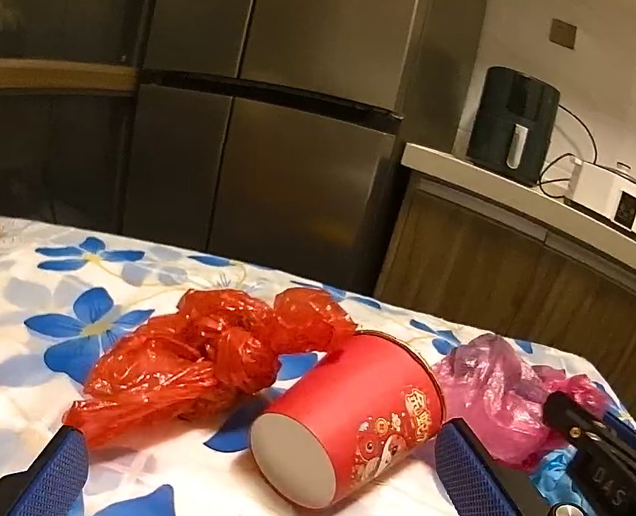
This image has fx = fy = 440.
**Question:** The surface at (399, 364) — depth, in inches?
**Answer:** 8.3 in.

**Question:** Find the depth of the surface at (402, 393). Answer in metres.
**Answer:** 0.197 m.

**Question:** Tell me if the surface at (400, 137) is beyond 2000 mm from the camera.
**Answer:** No.

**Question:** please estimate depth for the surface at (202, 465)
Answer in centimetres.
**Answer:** 18.2 cm.

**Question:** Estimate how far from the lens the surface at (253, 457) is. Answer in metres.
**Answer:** 0.198 m.

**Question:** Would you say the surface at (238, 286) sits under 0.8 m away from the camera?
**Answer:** Yes.

